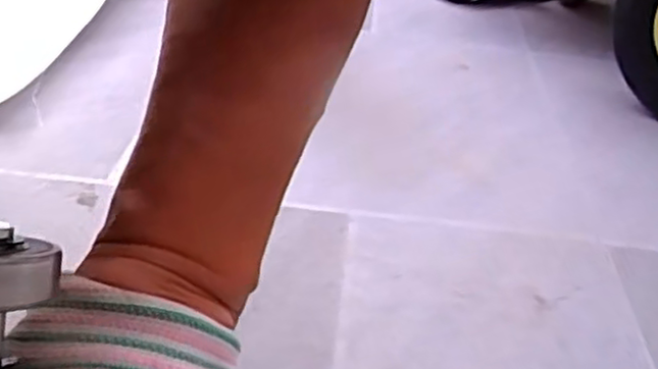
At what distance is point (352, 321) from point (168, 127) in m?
0.22

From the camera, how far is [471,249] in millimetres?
525

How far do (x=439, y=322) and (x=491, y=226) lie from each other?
0.12 meters

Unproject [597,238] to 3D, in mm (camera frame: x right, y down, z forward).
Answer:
(214, 43, 547)

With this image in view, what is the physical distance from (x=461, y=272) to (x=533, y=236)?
8.0cm

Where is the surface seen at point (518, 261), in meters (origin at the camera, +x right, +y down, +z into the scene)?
(0.142, 0.058, 0.515)

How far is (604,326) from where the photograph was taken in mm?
463

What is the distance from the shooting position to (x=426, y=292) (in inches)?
18.87

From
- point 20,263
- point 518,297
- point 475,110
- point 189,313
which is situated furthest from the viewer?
point 475,110

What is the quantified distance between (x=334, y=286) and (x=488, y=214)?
0.16 m

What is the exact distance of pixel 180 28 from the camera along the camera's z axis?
0.977 feet

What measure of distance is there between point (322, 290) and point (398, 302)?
0.171 ft

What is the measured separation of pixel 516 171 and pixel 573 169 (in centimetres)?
6.1

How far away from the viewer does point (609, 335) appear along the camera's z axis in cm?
45.6

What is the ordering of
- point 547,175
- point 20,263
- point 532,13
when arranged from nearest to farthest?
point 20,263 < point 547,175 < point 532,13

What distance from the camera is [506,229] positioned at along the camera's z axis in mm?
549

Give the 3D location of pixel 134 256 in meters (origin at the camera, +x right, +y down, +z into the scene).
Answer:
(-0.071, 0.026, 0.258)

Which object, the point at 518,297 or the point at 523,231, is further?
the point at 523,231

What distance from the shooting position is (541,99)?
75.5 centimetres

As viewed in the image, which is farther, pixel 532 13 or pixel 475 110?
pixel 532 13

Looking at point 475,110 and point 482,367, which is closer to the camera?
point 482,367

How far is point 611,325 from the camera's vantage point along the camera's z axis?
0.47 metres

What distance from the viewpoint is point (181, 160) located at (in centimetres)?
26.5
